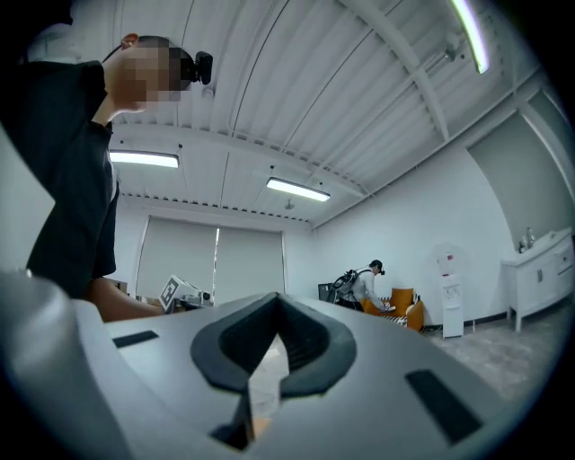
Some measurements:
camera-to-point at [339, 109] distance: 122 cm
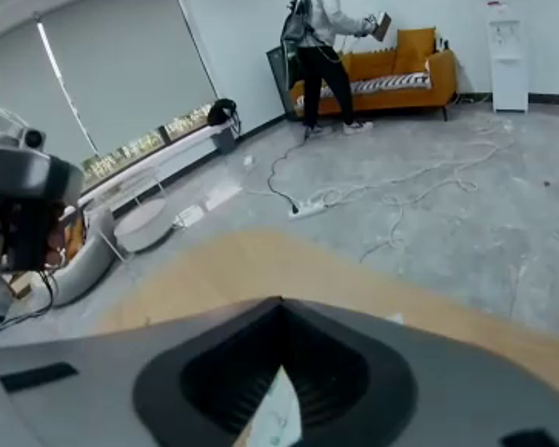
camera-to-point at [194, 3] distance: 213 cm
